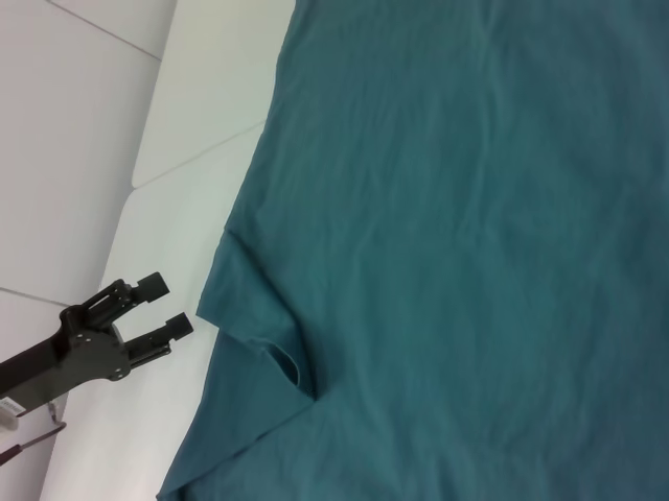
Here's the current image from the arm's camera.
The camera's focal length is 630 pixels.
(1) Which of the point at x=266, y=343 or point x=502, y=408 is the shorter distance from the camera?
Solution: Point x=502, y=408.
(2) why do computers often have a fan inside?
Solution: it moves air over the hot parts so they don't overheat.
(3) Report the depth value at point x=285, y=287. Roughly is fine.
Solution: 48 cm.
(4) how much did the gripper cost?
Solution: can't tell from the photo
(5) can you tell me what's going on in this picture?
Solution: a large piece of teal cloth is spread over a white surface, with part of its edge folded over on the left. a black two-fingered gripper reaches in from the left side with its jaws open, close to the fold.
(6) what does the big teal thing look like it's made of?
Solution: soft woven or knit fabric
